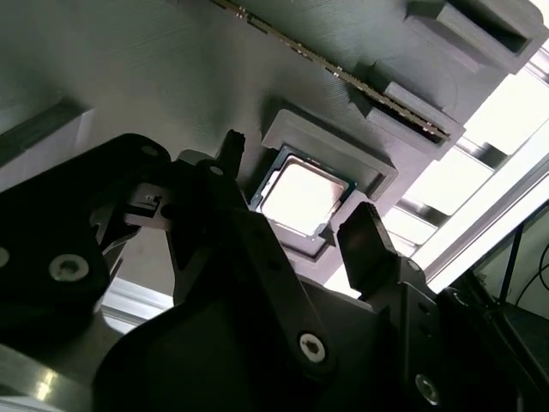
[INFO] the surface at (426, 200) ↔ the cpu at (303, 196) distance: 0.071 m
[INFO] distant one of the cpu at (303, 196), the surface at (328, 15): The cpu at (303, 196)
[INFO] distant one of the surface at (442, 366), the surface at (393, 282): The surface at (393, 282)
[INFO] less depth (the surface at (88, 55) vs the surface at (426, 200)): The surface at (88, 55)
[INFO] the surface at (27, 39) z-depth: 0.127 m
[INFO] camera depth of the surface at (198, 85): 0.136 m
